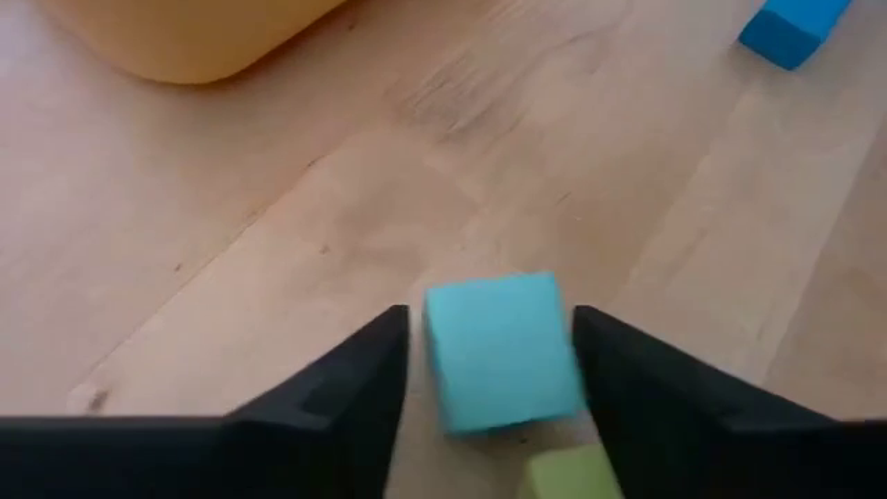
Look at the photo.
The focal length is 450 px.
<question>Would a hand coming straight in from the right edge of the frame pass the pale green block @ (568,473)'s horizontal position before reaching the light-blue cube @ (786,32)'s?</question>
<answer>no</answer>
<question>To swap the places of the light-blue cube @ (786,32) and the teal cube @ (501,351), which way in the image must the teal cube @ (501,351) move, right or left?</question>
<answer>right</answer>
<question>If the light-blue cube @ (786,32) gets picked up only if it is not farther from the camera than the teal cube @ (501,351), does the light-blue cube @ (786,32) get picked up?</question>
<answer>no</answer>
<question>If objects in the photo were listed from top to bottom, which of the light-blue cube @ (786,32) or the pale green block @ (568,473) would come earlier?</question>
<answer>the light-blue cube</answer>
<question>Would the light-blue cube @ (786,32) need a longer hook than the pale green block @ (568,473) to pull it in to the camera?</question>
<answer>yes</answer>
